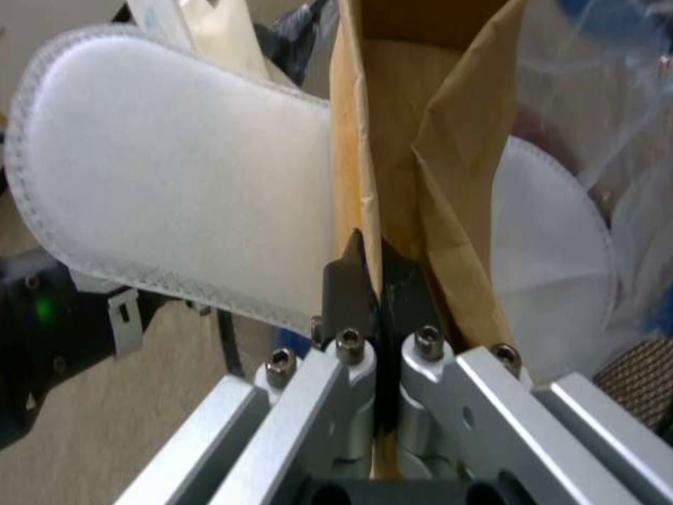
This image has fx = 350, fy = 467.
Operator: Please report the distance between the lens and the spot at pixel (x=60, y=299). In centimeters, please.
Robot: Measured from the camera, the spot at pixel (x=60, y=299) is 14.0 cm away.
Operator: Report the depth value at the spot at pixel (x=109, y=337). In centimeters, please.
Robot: The spot at pixel (x=109, y=337) sits 15.9 cm from the camera.
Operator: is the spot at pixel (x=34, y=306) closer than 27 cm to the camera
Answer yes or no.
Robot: yes
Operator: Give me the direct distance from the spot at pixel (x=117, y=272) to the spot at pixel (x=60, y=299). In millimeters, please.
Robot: From the spot at pixel (x=117, y=272) to the spot at pixel (x=60, y=299) it is 25 mm.
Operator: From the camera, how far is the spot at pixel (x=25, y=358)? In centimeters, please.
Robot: Looking through the camera, the spot at pixel (x=25, y=358) is about 13.5 cm away.
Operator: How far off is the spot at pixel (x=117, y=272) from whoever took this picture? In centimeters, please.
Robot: Measured from the camera, the spot at pixel (x=117, y=272) is 14.1 cm away.
